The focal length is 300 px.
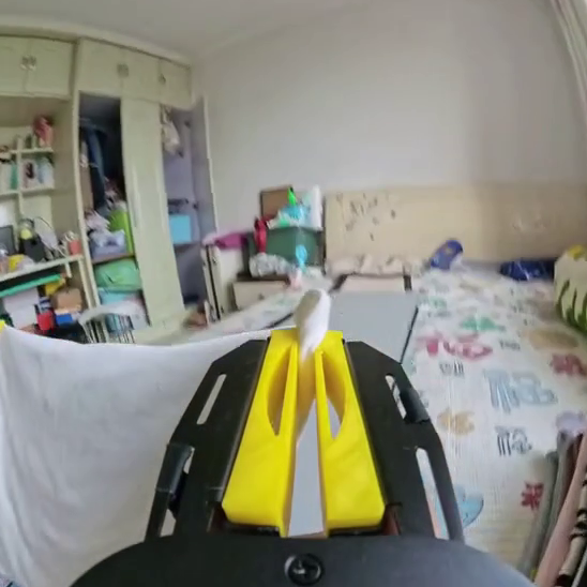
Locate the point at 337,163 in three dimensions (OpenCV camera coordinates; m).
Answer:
(0.483, -1.474, 3.246)

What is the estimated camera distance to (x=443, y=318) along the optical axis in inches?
51.42

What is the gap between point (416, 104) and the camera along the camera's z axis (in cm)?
272.8

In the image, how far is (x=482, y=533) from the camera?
0.972ft

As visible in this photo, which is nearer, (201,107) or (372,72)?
(372,72)

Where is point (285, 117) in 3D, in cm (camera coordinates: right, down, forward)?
(-11.5, -216.5, 341.2)

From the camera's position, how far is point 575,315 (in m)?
0.970

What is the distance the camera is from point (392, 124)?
2890mm

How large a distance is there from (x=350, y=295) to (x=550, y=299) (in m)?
1.292

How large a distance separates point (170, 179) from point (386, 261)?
3195mm

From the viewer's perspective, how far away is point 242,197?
3.851m

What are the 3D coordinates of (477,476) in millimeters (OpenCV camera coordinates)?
(331, 317, 410)

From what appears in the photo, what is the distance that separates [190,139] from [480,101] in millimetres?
3728

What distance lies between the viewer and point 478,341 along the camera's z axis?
38.73 inches

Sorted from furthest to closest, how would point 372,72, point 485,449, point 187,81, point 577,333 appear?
point 187,81
point 372,72
point 577,333
point 485,449

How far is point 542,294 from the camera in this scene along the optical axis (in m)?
1.545

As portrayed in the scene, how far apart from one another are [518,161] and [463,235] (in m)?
0.987

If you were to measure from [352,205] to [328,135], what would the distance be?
886mm

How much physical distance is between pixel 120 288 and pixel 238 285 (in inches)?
58.52

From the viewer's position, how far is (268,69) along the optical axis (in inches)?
132.41

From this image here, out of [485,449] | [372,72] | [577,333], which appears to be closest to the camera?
[485,449]

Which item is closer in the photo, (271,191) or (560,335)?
(560,335)

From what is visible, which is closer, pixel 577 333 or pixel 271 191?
pixel 577 333
